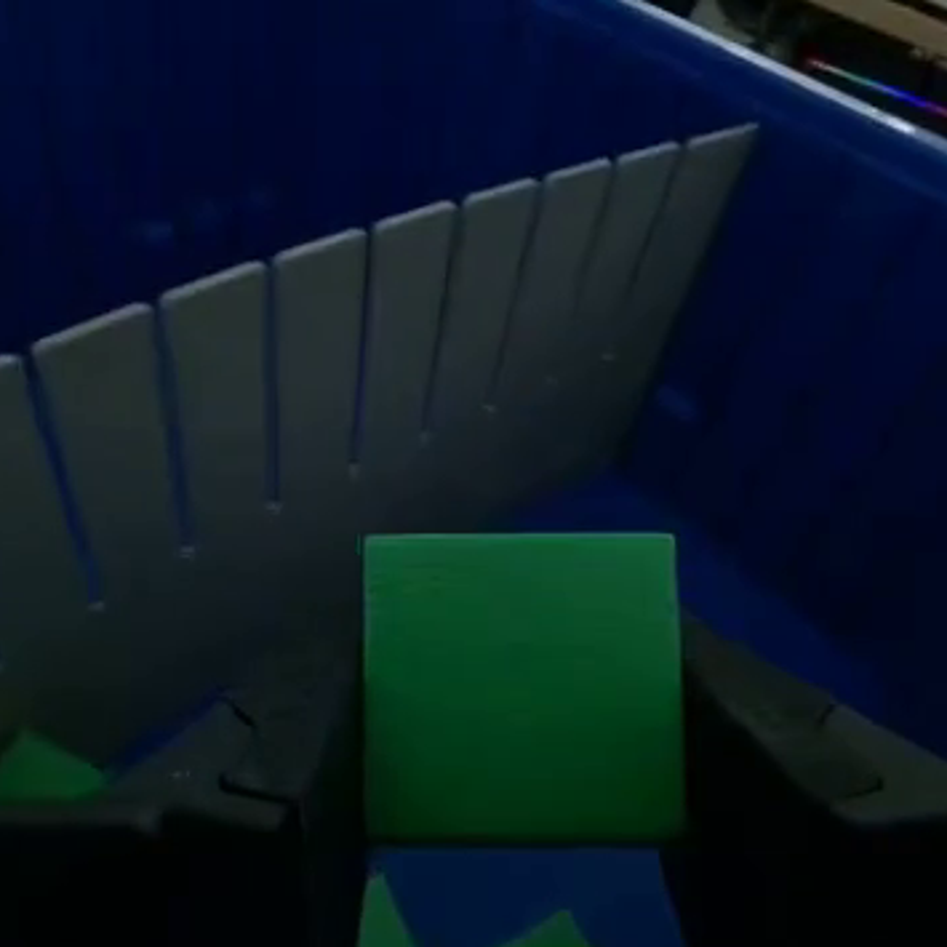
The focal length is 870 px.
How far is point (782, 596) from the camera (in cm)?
38.3
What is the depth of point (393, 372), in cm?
28.0
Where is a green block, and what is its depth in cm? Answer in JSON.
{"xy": [516, 684], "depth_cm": 8.6}
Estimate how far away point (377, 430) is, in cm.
29.5
